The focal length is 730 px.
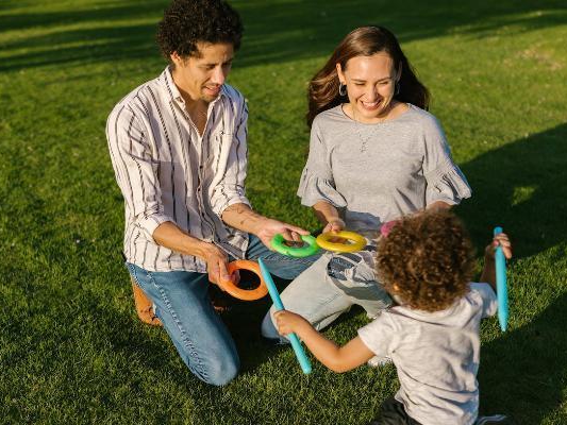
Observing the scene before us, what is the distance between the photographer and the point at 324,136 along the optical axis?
4564mm

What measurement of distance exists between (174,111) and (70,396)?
5.52 feet

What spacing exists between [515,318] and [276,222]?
171 cm

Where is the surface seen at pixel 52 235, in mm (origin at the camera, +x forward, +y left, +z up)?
(5855, 1846, -183)

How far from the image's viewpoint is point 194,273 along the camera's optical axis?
172 inches

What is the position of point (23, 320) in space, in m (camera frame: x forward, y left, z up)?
(4.63, 1.64, -0.68)

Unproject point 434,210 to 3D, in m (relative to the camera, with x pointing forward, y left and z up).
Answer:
(3.11, -0.64, 0.01)

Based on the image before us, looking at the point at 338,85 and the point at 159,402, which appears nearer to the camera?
the point at 159,402

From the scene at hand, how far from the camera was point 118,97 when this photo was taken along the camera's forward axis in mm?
10493

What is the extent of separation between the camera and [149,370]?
13.7 ft

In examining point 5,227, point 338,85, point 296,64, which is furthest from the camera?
point 296,64

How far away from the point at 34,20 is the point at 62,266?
15.0 metres

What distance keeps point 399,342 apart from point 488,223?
10.7 feet

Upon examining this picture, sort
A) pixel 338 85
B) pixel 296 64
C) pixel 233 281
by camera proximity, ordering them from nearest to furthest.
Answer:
1. pixel 233 281
2. pixel 338 85
3. pixel 296 64

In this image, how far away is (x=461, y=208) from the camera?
6.33m

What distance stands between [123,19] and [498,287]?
16551 mm

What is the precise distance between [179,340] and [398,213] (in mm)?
1483

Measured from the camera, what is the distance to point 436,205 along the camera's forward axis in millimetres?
4256

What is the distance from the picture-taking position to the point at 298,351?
11.2 feet

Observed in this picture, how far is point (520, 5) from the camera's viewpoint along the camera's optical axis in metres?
18.1

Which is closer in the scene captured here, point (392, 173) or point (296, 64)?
point (392, 173)

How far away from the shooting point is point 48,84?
11.2m
